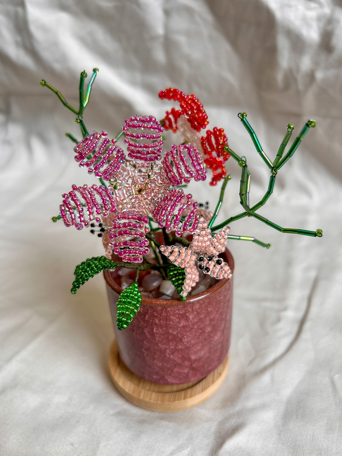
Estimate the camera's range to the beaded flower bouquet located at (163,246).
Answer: Somewhere near 328 mm.
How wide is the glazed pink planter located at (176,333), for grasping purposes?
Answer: Around 66 mm, I'd say.
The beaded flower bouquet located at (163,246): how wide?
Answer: It measures about 141 mm.
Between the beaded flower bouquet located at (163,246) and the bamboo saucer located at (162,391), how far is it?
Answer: Approximately 108 mm.
